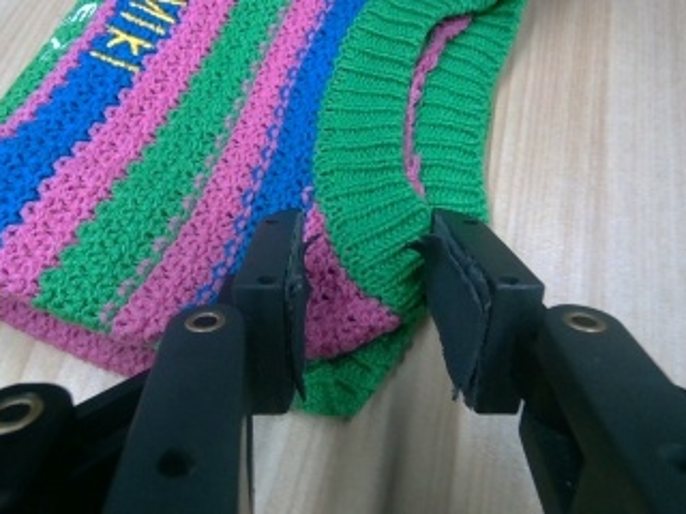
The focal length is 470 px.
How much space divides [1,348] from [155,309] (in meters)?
0.052

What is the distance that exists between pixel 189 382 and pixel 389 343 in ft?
0.156

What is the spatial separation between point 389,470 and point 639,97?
125mm

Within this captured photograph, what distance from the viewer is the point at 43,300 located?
0.098 metres

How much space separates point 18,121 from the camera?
0.114m

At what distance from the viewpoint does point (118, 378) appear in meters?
0.099

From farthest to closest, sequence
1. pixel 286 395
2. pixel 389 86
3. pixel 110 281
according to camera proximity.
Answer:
1. pixel 389 86
2. pixel 110 281
3. pixel 286 395

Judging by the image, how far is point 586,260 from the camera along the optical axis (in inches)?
4.54

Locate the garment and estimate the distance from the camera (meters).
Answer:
[200,170], 0.109 meters

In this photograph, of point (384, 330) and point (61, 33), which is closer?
point (384, 330)

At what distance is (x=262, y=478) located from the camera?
9.9 centimetres

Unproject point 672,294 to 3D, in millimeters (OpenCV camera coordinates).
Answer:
(77, 9, 110)

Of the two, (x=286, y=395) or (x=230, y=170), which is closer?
(x=286, y=395)

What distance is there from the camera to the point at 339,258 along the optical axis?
0.323 feet

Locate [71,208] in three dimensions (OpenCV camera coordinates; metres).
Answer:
(-0.062, -0.011, 0.105)

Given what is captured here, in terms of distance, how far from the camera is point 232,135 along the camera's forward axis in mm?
115

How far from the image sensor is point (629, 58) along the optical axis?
0.143 m
